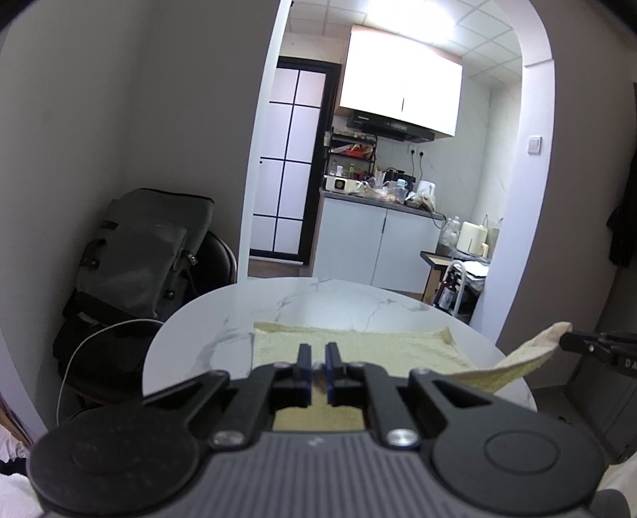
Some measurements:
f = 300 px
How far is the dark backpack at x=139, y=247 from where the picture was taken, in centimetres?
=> 68.1
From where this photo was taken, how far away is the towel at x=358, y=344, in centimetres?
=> 42.6
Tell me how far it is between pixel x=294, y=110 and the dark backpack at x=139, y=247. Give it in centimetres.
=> 215.9
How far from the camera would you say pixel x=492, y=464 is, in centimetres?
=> 4.3
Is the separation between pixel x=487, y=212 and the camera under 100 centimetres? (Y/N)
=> N.
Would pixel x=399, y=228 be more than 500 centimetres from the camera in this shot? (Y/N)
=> N.
